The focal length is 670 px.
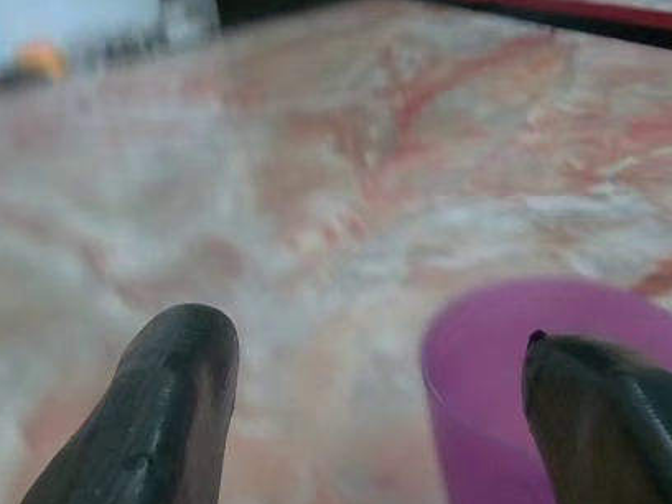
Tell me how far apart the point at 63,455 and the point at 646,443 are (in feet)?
0.197

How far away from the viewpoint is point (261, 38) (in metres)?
0.908

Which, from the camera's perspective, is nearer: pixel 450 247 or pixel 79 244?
pixel 450 247

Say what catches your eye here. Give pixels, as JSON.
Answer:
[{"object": "cup", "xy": [494, 481]}]

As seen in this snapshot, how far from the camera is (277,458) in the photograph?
269 millimetres

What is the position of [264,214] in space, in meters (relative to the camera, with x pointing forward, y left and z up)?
(0.456, 0.049, 0.025)

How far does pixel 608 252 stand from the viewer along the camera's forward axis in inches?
14.50

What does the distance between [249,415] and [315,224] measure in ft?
0.560

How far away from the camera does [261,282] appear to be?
0.383 meters

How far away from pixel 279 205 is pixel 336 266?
0.318 ft

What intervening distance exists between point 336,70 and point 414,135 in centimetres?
22.3

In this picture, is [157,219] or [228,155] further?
[228,155]

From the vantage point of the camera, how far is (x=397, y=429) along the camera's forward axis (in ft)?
0.906

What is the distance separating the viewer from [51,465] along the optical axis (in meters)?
0.066

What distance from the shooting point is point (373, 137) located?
1.808ft

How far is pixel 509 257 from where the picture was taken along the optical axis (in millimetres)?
375

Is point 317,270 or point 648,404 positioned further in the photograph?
point 317,270

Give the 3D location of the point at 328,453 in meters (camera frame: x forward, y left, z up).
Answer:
(0.269, 0.003, -0.082)
